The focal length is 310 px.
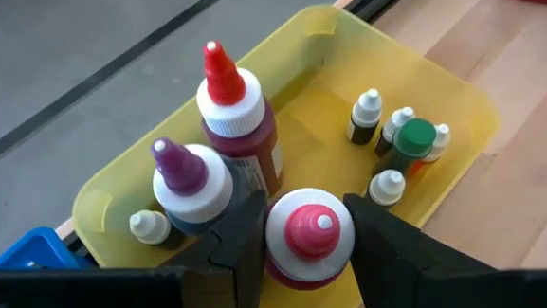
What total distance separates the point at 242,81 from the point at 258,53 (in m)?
0.065

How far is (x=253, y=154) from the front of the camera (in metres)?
0.144

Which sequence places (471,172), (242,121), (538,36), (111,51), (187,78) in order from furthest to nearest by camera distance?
(111,51) → (187,78) → (538,36) → (471,172) → (242,121)

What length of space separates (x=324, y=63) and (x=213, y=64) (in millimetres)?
133

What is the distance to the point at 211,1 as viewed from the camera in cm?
154.1

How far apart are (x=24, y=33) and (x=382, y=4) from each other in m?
1.921

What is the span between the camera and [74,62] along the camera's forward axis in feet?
4.696

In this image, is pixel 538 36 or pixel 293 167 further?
pixel 538 36

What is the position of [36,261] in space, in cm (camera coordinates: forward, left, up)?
(14.7, 11.3, -5.1)

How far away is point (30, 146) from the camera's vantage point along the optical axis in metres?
1.239

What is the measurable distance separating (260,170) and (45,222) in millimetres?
1241

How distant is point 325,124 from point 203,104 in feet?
0.399

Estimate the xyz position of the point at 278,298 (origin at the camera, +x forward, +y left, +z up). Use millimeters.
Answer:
(180, -3, -85)

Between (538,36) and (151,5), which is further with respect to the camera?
(151,5)

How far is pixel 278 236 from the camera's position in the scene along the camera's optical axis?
3.50 inches

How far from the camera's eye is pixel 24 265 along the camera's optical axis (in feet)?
0.478

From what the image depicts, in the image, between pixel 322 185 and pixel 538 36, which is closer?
pixel 322 185

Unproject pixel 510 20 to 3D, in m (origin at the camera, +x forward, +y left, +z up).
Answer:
(0.257, -0.203, 0.115)

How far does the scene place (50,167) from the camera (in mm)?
1185

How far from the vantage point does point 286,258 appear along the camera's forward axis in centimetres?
8.8

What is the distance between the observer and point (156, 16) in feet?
4.999

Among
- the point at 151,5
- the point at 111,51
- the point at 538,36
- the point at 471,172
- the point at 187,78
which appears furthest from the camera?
the point at 151,5

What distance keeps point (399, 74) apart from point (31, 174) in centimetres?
141.8
